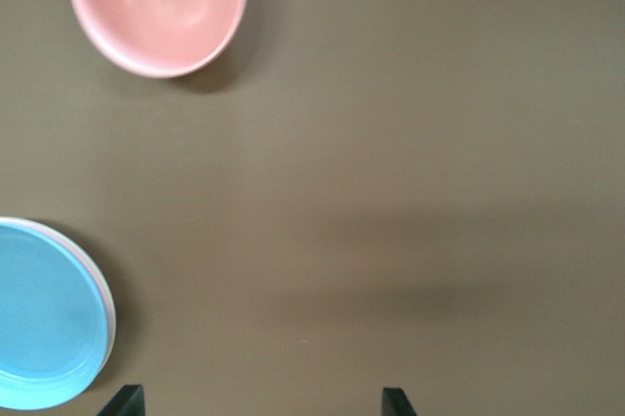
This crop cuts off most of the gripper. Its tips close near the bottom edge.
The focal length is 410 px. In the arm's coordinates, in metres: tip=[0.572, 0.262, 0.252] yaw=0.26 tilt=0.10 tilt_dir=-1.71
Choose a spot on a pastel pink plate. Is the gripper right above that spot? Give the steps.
Pastel pink plate: pixel (109, 313)
Spot straight below the gripper: (290, 256)
Gap right in the image ≈ -0.180 m
Gap up in the image ≈ -0.049 m
Image right, in the arm's axes = (cos(yaw), sin(yaw)) = (cos(0.26), sin(0.26)) = (0.966, 0.257)
Image up, in the arm's axes = (-sin(yaw), cos(yaw)) = (-0.257, 0.966)
Move = gap right · image right + gap up · image up = -0.180 · (0.966, 0.257) + (-0.049) · (-0.257, 0.966) = (-0.161, -0.094) m
Goal = tip + move = (0.572, 0.262) + (-0.161, -0.094) = (0.411, 0.168) m
Distance to move = √((-0.161)² + (-0.094)²) = 0.186 m
Lined up (within 0.02 m)? 0.186 ≥ 0.02, so no
